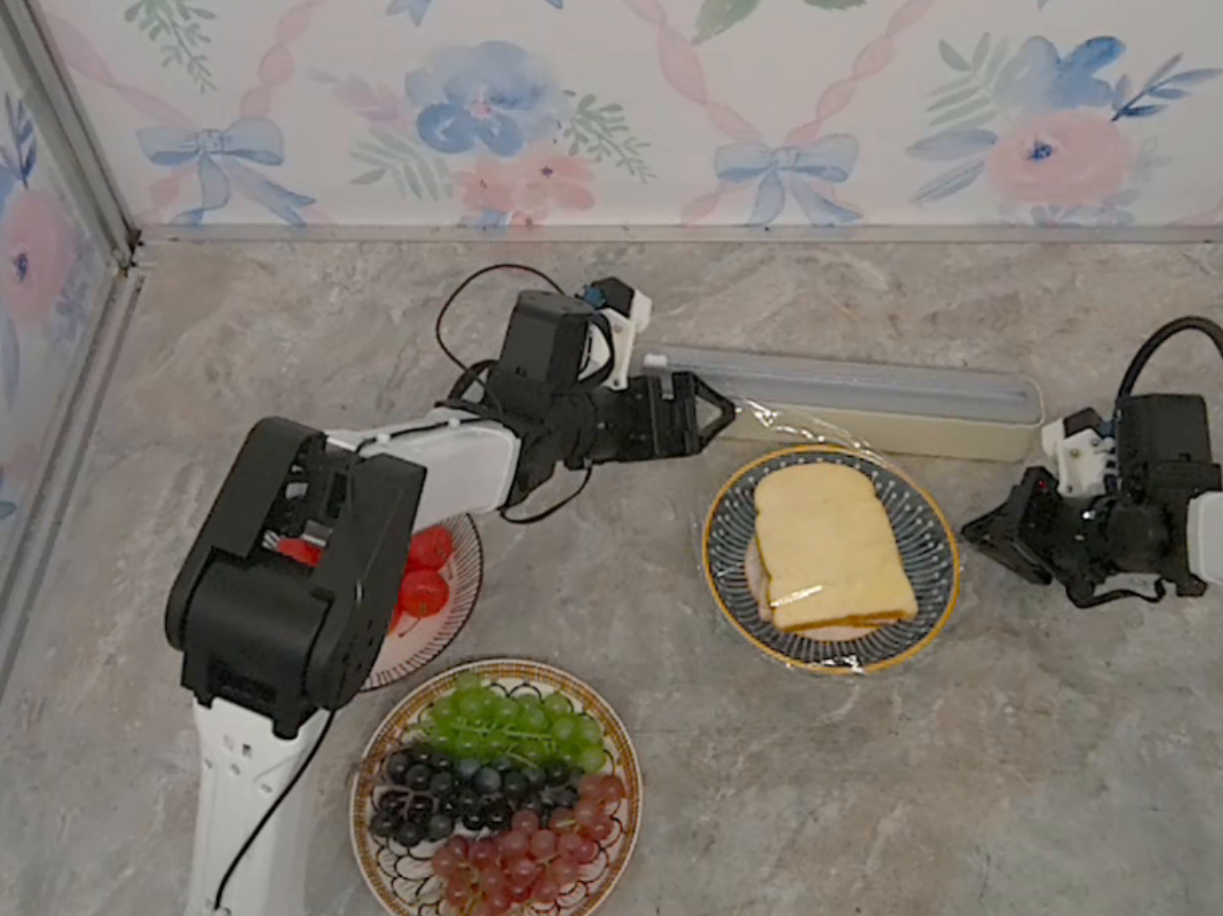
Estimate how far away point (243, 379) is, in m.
1.125
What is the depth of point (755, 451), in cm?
103.4
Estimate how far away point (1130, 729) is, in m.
0.907
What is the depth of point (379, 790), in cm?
85.1
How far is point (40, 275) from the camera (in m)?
1.139
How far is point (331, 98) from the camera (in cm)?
114.6
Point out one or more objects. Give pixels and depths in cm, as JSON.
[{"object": "patterned fruit plate", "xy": [408, 876], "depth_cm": 82.7}, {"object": "red grapes", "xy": [487, 870], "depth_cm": 80.7}, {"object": "black grapes", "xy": [422, 793], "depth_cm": 83.3}, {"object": "green grapes", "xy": [472, 714], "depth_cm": 87.4}]
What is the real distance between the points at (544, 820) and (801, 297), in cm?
57.4
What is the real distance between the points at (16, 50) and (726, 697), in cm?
82.5
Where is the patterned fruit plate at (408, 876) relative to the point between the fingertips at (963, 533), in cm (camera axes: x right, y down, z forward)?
-43.6, 21.0, -18.5
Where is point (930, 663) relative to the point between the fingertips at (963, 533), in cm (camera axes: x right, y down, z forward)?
-4.6, 9.2, -6.9
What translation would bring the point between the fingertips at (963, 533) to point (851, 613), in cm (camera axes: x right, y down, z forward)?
-11.1, 5.0, -8.5
